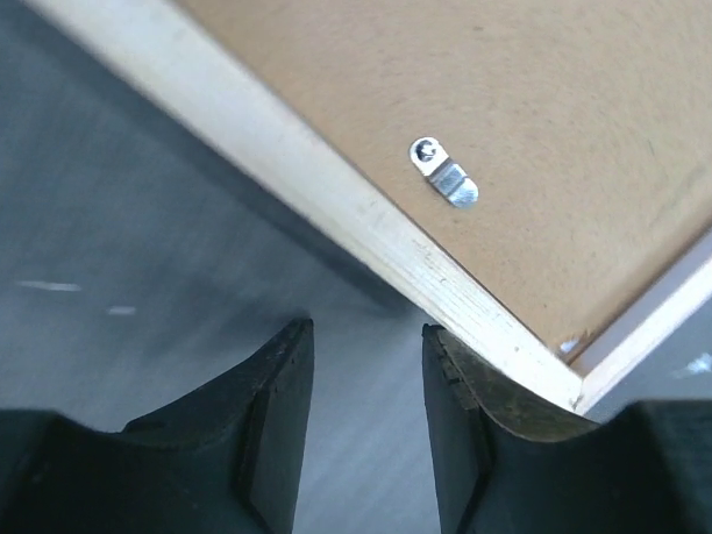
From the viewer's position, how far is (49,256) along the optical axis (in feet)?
0.404

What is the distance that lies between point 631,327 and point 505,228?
2.89 inches

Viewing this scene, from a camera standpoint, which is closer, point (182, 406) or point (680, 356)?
point (182, 406)

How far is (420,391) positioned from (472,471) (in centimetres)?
10.2

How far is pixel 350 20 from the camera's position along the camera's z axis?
11.7 centimetres

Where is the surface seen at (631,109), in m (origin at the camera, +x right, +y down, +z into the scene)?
(0.082, -0.047, 0.147)

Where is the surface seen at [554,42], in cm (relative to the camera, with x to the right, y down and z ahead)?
(5.3, -6.0, 13.2)

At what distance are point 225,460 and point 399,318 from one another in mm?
101

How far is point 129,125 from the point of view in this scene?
0.114 metres

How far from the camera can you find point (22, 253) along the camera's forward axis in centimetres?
12.1

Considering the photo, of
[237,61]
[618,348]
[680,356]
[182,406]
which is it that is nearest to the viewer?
[182,406]

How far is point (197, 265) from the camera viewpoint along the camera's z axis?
0.439 ft

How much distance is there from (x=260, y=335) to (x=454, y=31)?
97 mm

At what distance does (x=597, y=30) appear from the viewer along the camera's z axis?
13.3cm

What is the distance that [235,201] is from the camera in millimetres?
129

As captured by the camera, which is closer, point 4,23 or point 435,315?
point 4,23

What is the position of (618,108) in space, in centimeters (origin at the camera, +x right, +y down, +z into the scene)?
(7.8, -4.7, 14.6)

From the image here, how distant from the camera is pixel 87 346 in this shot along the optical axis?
0.136 metres

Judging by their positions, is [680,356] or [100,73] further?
[680,356]

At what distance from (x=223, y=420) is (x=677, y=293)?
175 millimetres

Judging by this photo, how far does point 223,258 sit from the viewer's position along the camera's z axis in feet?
0.443

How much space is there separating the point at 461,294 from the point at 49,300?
112 mm

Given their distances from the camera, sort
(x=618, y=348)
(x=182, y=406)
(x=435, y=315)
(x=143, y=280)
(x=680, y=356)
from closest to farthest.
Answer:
(x=182, y=406) → (x=143, y=280) → (x=435, y=315) → (x=618, y=348) → (x=680, y=356)
